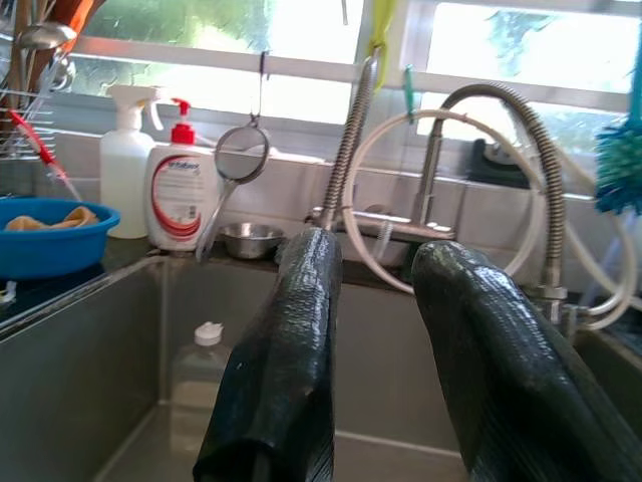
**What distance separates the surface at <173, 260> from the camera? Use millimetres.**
It's 511 millimetres away.

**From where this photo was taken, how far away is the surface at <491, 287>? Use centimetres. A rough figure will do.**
Approximately 7 centimetres.

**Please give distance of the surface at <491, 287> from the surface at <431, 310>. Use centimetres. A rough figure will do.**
Straight line: 2 centimetres.

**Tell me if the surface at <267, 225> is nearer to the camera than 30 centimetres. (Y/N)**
N.

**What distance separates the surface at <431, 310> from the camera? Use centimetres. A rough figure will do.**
Estimated at 9 centimetres.

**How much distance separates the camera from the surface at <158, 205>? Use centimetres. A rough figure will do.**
Roughly 50 centimetres from the viewpoint.

